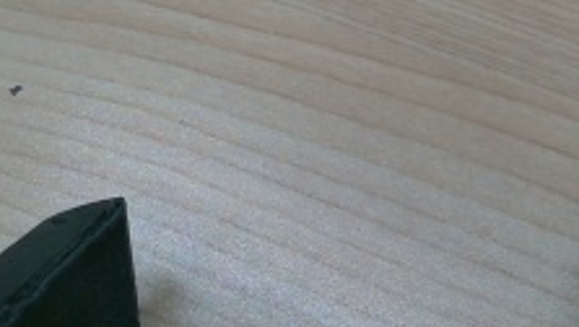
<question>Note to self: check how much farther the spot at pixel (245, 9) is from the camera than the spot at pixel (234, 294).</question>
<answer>3.3 cm</answer>
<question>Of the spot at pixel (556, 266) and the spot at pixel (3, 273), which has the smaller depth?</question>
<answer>The spot at pixel (3, 273)</answer>
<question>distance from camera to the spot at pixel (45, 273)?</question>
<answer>6.7 cm</answer>
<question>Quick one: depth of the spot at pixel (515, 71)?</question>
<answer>11.9 cm</answer>
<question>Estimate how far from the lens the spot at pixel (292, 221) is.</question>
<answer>10.6 cm</answer>
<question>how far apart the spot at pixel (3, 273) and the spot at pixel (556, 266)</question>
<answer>8.6 cm</answer>
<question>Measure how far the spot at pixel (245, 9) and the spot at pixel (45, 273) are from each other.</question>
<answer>8.4 cm</answer>
